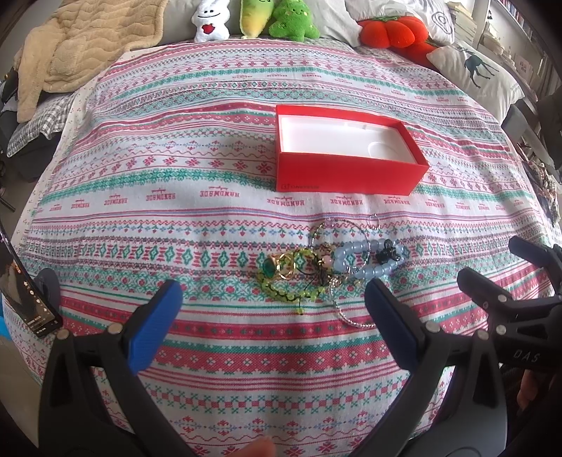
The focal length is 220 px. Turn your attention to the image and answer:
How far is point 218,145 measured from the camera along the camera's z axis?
258mm

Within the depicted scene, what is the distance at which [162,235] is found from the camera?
0.201 m

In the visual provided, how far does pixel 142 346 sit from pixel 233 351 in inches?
4.21

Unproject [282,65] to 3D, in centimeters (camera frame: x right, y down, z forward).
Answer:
(2.2, -33.8, 37.8)

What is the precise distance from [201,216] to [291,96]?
0.831ft

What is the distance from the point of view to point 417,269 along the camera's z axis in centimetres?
19.1

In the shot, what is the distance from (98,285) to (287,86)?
0.402m

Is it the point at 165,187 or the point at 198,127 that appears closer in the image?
the point at 165,187

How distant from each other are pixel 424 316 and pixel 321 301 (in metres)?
0.110

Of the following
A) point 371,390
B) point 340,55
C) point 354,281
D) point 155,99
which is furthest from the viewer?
point 340,55

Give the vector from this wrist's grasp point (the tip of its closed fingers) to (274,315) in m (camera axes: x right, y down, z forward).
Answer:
(0.002, 0.042, 0.035)

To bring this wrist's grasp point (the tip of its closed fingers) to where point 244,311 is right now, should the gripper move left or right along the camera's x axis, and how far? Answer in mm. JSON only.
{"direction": "left", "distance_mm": 22}

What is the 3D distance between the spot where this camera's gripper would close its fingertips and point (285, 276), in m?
0.062

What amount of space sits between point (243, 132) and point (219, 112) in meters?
0.064

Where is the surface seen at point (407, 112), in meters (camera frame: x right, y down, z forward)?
(0.290, -0.233, 0.352)

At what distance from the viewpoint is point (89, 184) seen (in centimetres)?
22.0

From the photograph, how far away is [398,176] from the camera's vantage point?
21.4cm

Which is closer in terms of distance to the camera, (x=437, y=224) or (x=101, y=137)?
(x=437, y=224)

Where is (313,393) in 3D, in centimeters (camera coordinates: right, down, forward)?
(3.3, 13.7, 13.0)

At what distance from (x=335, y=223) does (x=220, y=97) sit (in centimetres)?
26.5

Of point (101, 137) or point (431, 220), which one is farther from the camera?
point (101, 137)

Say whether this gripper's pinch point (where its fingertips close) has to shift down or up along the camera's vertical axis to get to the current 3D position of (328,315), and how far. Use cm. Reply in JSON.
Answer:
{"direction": "down", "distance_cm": 4.5}

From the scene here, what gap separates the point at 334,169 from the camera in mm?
208

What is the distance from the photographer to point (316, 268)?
19.6 centimetres

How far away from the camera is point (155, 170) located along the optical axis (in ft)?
0.725

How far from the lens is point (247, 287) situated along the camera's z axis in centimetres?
17.9

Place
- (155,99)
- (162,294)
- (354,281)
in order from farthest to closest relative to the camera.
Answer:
(155,99) > (354,281) > (162,294)
